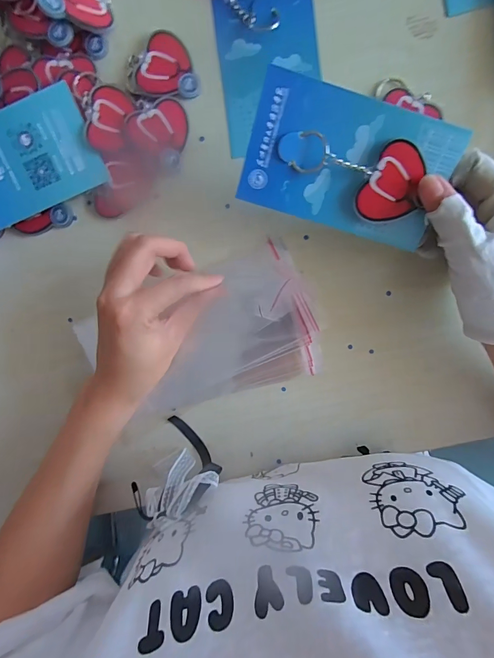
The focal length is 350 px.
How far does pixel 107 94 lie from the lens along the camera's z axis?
27.8 cm

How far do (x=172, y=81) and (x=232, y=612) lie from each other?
0.363 m

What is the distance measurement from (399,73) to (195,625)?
394 mm

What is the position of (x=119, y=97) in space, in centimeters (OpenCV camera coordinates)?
(-10.2, -18.5, 27.9)

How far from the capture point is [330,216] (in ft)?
0.805

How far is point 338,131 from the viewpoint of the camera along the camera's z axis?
0.225m

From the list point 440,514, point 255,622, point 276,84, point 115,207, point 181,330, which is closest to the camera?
point 255,622

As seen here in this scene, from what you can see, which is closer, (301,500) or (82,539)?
(301,500)

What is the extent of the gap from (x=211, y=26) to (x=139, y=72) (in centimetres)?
6.9

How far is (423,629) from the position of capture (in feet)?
0.494

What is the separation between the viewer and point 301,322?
11.87 inches

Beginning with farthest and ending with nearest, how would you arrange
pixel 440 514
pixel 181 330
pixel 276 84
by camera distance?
1. pixel 181 330
2. pixel 276 84
3. pixel 440 514

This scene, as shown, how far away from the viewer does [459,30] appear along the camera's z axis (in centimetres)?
27.4

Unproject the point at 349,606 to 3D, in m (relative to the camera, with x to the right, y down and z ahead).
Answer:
(0.047, 0.127, 0.159)

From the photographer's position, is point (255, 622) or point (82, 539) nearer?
point (255, 622)

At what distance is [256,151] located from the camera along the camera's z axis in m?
0.231

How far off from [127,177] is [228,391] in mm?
204

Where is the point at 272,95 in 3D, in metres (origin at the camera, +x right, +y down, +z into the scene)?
(0.016, -0.146, 0.218)

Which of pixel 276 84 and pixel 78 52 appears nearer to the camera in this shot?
pixel 276 84

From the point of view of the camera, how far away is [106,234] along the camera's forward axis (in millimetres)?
307

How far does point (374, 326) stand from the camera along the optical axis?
302 millimetres

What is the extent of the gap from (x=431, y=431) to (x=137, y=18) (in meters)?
0.427

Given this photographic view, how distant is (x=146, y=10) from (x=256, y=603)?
1.366 ft
